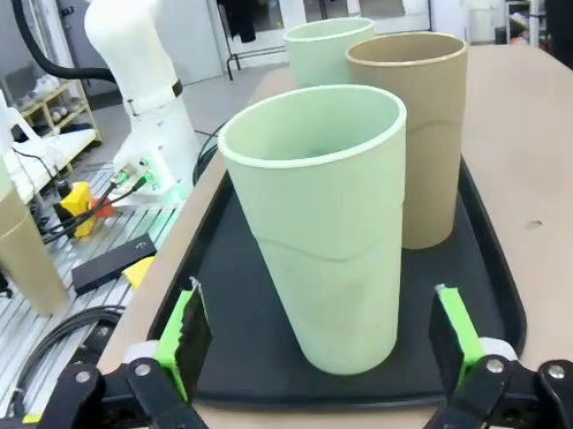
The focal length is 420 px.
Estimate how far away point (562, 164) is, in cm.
40.1
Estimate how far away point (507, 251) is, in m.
0.312
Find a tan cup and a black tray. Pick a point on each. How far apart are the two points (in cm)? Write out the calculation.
Tan cup: at (416, 66), depth ~ 24.1 cm
Black tray: at (257, 369), depth ~ 25.4 cm
Offset across the image ~ 21.7 cm
Depth offset = 25.4 - 24.1 = 1.3 cm
Straight-line distance = sqrt(offset across the image**2 + depth offset**2) = sqrt(21.7**2 + 1.3**2) = 21.7 cm
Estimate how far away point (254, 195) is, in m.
0.172
